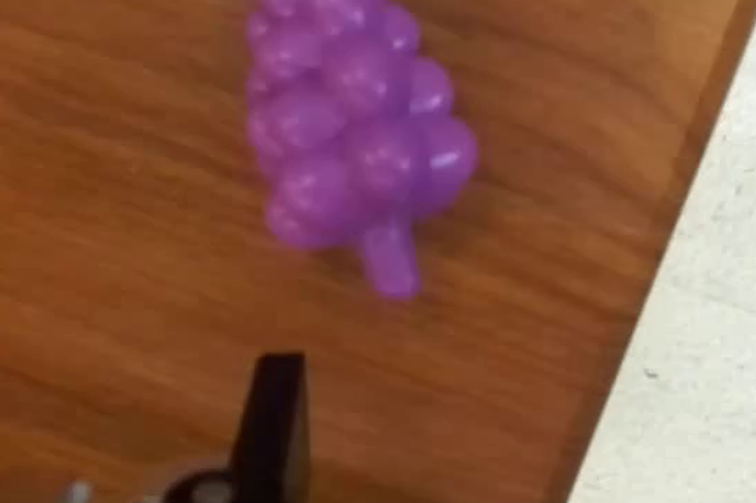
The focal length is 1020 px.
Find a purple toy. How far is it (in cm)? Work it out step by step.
Pixel: (349, 72)
Edge pixels: (248, 83), (450, 83)
Size in pixels = 450 - 248 = 202 px
Real size: about 3.8 cm
Distance from the camera = focal length * real size / size in pixels = 1020 * 3.8 / 202 = 19.2 cm
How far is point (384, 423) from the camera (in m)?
0.232
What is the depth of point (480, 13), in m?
0.213
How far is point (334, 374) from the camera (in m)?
0.231
